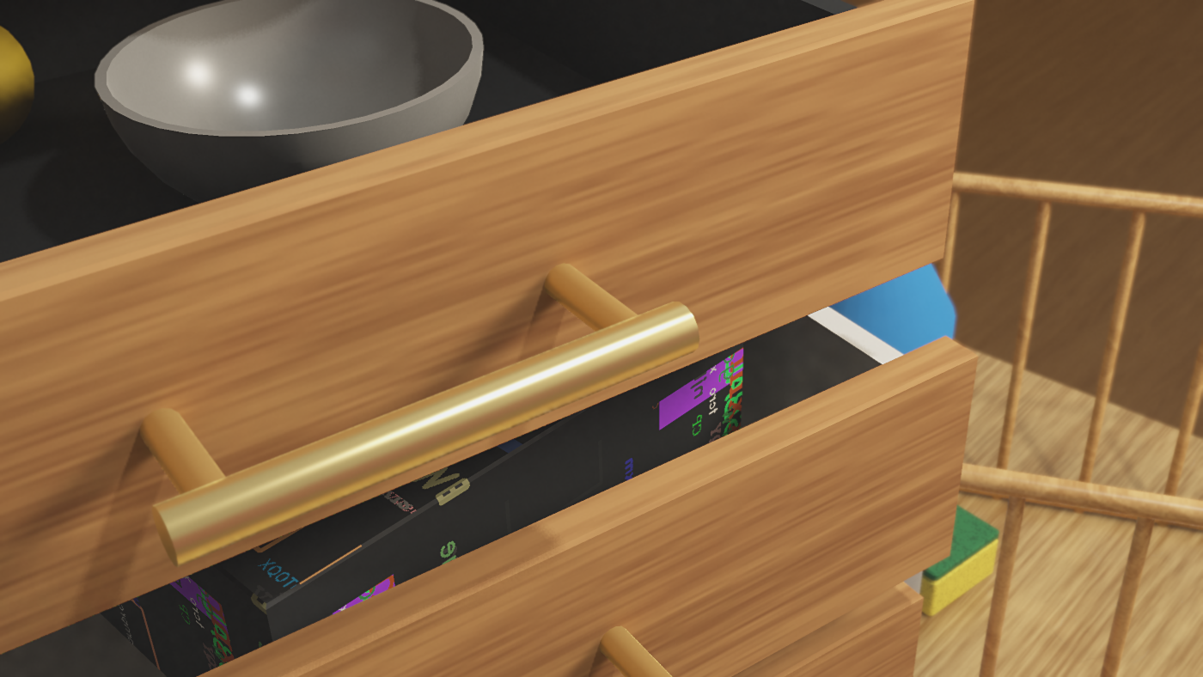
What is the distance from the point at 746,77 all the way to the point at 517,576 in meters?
0.12

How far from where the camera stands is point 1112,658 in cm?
59.9

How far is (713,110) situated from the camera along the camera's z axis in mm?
304

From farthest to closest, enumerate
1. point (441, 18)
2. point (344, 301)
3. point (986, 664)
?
point (986, 664), point (441, 18), point (344, 301)

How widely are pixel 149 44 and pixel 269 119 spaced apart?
1.64 inches

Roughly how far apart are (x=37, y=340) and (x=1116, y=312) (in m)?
0.68

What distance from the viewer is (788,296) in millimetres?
346

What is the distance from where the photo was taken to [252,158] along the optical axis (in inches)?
14.03

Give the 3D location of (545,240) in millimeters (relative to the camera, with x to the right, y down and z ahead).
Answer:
(-12, -20, 294)

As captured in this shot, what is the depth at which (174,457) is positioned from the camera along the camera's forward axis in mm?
248

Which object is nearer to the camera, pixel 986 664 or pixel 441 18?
pixel 441 18

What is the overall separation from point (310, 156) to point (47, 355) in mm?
127

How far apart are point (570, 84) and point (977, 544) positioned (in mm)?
451

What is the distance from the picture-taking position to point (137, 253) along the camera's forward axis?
244mm

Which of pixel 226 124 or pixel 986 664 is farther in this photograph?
pixel 986 664

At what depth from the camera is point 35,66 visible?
485 mm

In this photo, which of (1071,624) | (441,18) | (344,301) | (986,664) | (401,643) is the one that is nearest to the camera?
(344,301)

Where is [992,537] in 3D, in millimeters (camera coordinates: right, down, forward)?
(224, 114, 815)

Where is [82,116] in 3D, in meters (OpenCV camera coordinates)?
(-0.169, -0.072, 0.463)

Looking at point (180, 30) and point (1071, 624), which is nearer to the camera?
point (180, 30)

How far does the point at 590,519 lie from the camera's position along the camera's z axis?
32.4 cm

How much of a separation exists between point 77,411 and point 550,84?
256 mm

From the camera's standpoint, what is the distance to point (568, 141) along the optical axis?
286 millimetres
